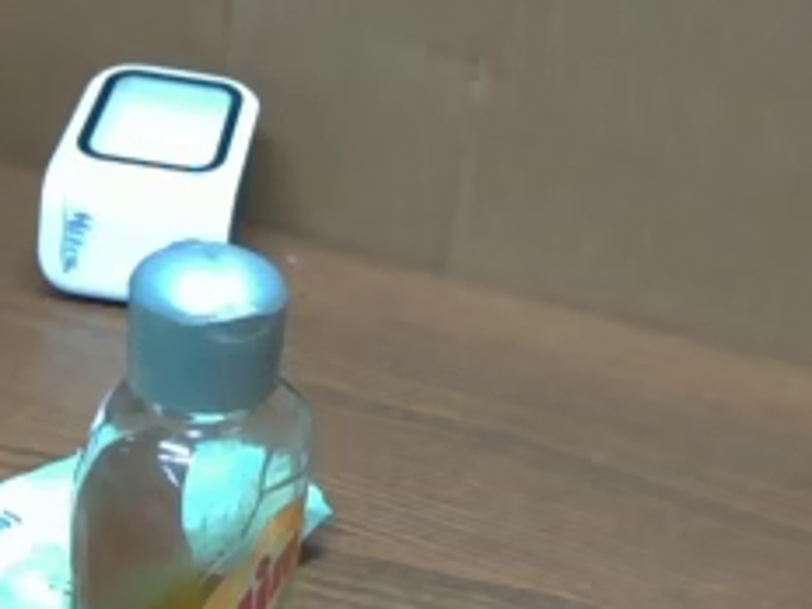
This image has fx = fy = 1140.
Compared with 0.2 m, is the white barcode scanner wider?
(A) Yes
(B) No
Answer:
B
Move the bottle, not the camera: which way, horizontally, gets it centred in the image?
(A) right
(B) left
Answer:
A
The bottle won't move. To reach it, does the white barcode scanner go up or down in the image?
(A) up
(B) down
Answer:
B
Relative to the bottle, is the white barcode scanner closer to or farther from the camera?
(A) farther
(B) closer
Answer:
A
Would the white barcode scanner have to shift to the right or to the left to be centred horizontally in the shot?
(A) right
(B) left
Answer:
A
